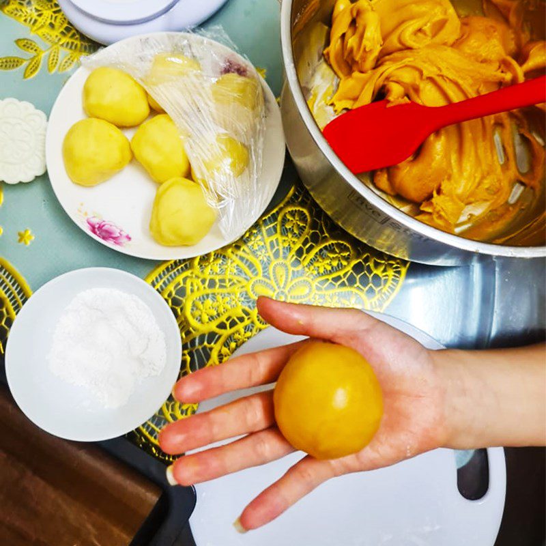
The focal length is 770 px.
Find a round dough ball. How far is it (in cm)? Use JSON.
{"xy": [94, 151], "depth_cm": 56.2}
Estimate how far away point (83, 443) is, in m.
0.56
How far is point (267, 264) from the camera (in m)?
0.61
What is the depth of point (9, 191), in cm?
61.5
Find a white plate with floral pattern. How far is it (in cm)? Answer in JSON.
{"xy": [134, 184], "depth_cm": 60.0}
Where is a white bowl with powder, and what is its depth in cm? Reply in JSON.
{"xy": [93, 355], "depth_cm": 57.2}
